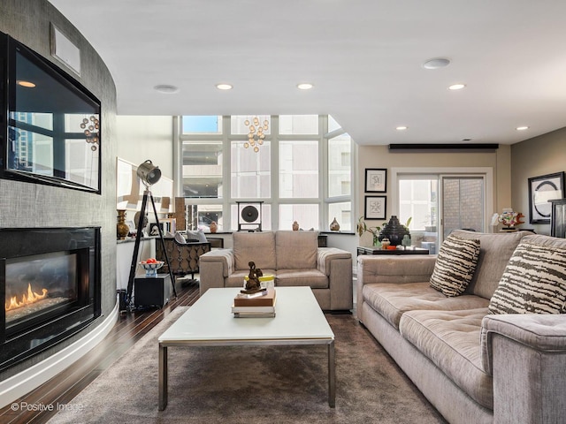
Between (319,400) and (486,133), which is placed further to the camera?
(486,133)

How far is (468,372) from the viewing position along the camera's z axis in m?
1.52

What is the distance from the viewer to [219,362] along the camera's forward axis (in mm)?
2609

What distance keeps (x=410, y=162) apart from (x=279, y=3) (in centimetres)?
505

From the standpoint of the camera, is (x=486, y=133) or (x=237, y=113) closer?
(x=237, y=113)

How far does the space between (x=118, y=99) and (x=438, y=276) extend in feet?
12.1

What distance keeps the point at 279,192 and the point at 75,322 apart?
20.1 ft

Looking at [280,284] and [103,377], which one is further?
[280,284]

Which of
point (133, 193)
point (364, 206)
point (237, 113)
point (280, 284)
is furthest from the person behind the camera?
point (364, 206)

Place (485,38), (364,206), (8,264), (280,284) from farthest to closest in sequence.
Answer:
(364,206) > (280,284) > (485,38) > (8,264)

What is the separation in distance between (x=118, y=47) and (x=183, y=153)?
5.81 m

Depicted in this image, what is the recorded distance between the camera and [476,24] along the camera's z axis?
2.55 metres

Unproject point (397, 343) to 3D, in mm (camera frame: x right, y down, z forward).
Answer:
(722, 828, 2424)

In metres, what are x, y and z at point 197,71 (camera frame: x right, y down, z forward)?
(-0.75, -1.24, 3.39)

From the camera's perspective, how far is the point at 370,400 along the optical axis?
2035 millimetres

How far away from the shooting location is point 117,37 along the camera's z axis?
2.75m

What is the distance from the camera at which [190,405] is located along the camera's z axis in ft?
6.56

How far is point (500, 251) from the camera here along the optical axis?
258 cm

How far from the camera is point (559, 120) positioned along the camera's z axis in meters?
5.13

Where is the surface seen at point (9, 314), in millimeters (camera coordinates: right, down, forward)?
(-1553, 585, 2182)

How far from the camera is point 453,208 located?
691cm

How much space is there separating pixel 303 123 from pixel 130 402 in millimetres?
7280

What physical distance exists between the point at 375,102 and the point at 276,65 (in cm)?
152
